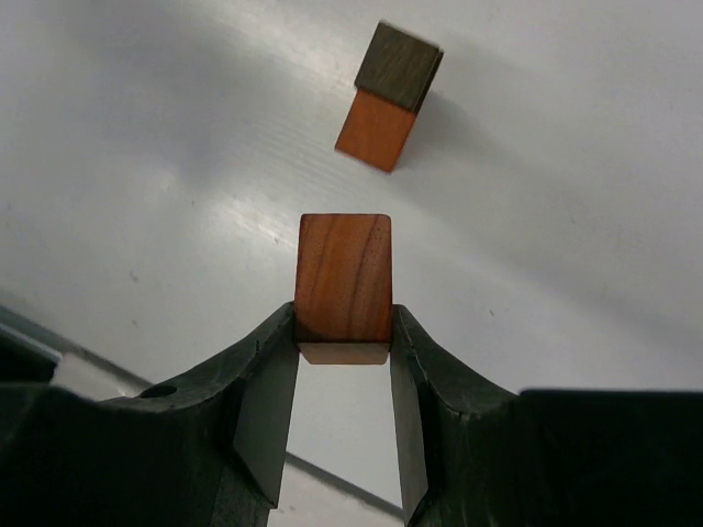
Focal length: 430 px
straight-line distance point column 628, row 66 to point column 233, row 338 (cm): 35.7
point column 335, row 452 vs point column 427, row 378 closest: point column 427, row 378
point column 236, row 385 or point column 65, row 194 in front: point column 236, row 385
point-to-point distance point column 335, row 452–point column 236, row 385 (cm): 33.0
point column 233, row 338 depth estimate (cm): 36.1
